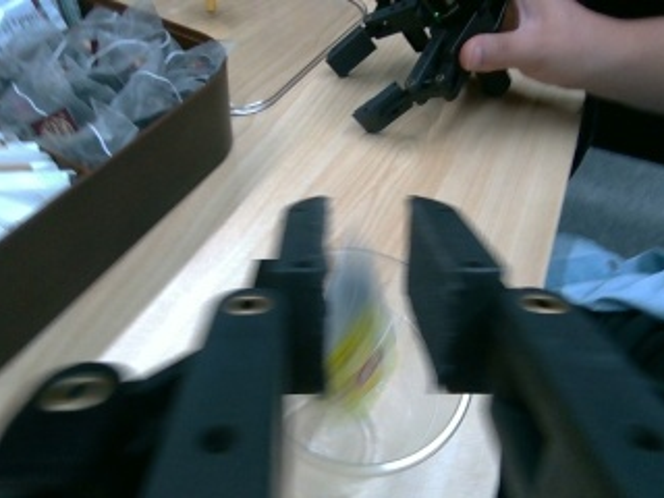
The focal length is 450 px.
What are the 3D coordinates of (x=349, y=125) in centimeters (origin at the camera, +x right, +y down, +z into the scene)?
(1.4, -9.6, 35.2)

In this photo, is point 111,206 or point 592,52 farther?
point 592,52

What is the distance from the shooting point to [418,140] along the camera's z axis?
348 mm

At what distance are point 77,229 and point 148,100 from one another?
0.080 metres

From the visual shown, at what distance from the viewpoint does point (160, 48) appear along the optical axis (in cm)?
27.4

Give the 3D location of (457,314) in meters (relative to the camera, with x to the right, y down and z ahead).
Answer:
(0.024, 0.012, 0.084)

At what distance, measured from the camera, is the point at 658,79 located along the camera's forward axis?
0.325 meters

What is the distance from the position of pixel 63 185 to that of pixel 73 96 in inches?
2.17

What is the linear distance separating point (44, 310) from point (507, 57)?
0.315 meters

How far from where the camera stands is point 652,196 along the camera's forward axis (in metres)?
1.362

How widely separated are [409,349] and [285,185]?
0.138 metres

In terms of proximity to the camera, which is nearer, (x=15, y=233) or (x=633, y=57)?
(x=15, y=233)

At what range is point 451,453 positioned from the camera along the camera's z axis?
207 millimetres

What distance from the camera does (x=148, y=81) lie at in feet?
0.810

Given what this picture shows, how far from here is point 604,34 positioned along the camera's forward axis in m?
0.312

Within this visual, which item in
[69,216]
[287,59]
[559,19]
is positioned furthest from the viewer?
[287,59]

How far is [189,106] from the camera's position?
0.250m
